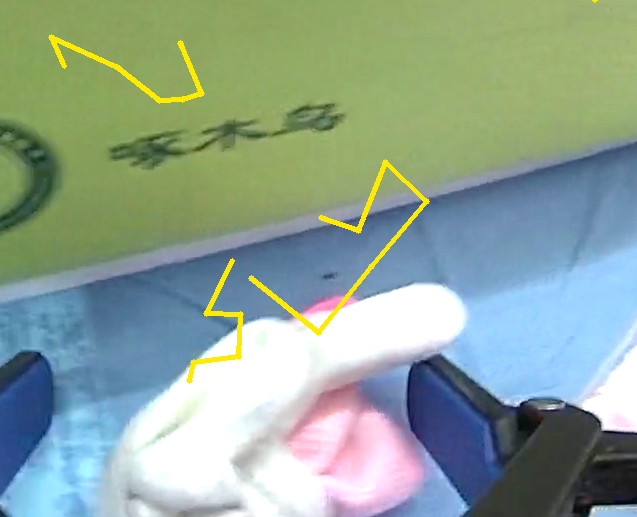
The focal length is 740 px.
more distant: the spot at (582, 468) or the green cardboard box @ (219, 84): The green cardboard box @ (219, 84)
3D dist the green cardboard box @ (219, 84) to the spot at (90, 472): 90mm
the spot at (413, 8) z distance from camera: 121mm
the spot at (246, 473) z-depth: 131mm
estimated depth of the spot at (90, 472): 152mm
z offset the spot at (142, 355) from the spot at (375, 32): 44mm
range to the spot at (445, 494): 166mm
